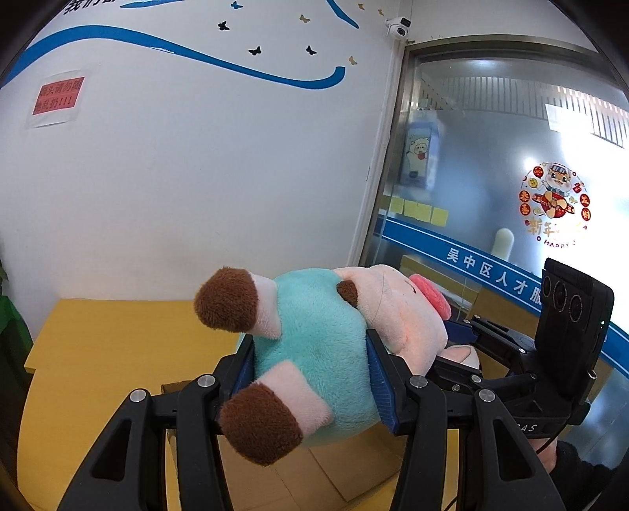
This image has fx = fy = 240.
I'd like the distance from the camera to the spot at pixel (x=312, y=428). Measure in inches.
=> 2.9
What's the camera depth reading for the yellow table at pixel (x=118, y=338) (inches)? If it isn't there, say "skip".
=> 20.8
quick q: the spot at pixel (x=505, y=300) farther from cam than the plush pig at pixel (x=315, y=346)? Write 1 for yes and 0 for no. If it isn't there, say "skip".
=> 1
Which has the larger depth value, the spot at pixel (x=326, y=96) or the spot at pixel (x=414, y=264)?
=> spot at pixel (x=414, y=264)
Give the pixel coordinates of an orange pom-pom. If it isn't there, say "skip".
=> skip
